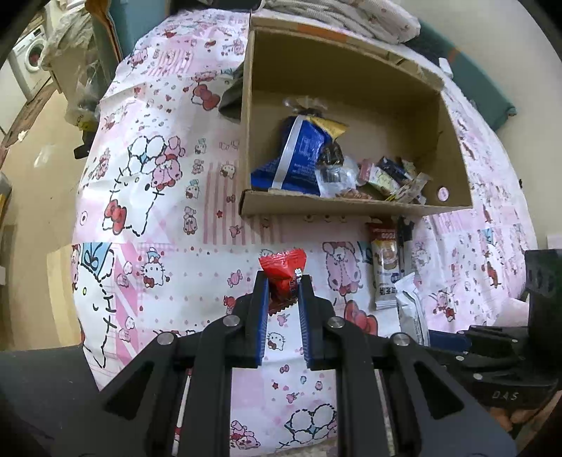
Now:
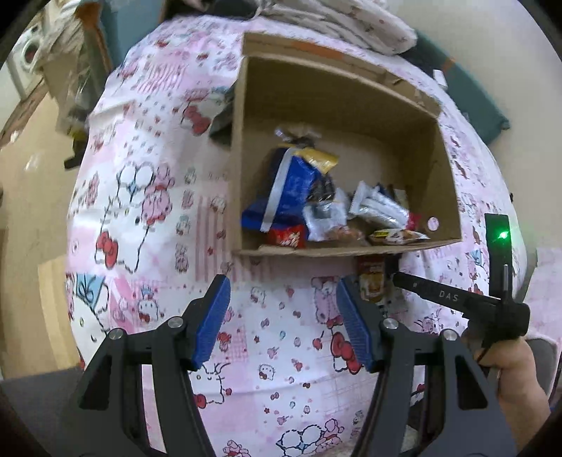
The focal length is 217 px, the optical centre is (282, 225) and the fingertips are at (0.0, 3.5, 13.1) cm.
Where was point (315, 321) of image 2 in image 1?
[327, 287]
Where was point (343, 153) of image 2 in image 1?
[351, 123]
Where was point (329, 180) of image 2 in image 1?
[338, 146]
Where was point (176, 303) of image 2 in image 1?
[183, 266]
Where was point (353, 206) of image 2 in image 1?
[363, 173]
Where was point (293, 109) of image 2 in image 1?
[301, 82]
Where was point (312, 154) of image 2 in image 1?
[321, 121]
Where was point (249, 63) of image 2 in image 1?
[256, 35]
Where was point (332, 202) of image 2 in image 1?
[341, 167]
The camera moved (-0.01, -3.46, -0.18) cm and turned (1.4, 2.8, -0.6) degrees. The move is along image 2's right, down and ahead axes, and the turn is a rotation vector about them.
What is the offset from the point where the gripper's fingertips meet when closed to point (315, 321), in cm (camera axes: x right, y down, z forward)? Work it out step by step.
Same point in image 1: (327, 287)
Lens distortion: too large to triangulate
Depth ≈ 22.1 cm
Right of the camera ≈ 3.6 cm
Down from the camera ≈ 10.6 cm
From the fingertips = (right, down, depth) - fingertips = (3.6, 10.6, 22.1) - (0.0, 3.5, 13.1) = (3.6, 7.1, 9.0) cm
Is that point where the fingertips would close? no
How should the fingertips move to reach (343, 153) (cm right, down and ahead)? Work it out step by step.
Same point in image 1: (351, 123)
Lens distortion: too large to triangulate
Depth ≈ 28.9 cm
Right of the camera ≈ 8.7 cm
Down from the camera ≈ -10.3 cm
From the fingertips = (right, down, depth) - fingertips = (8.7, -10.3, 28.9) - (0.0, 3.5, 13.1) = (8.7, -13.8, 15.8) cm
Is that point where the fingertips would close? no
